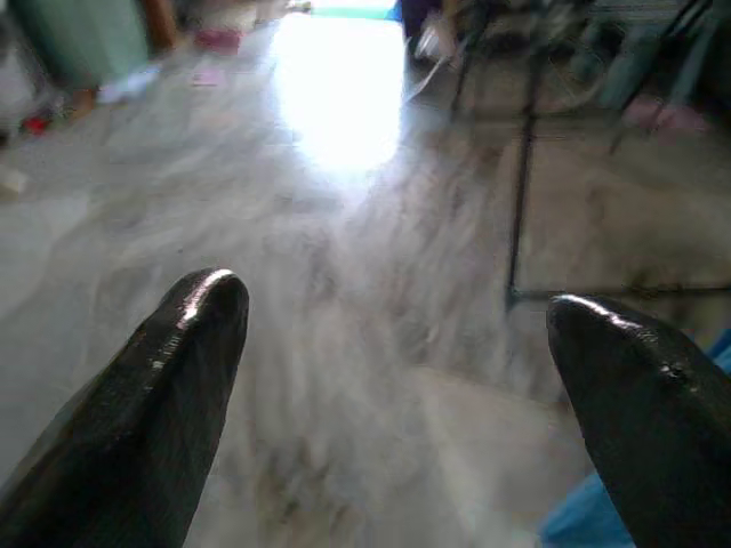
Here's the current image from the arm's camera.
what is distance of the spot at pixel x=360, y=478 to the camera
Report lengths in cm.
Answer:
~78.0 centimetres
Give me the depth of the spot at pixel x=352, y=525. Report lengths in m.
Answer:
~0.732 metres
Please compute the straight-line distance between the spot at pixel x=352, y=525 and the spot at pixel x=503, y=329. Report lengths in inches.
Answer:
~19.1 inches
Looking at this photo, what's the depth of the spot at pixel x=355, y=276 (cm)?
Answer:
~107.9 centimetres
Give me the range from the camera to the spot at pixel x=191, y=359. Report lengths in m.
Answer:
~0.069 metres
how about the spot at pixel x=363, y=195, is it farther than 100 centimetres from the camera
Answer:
Yes
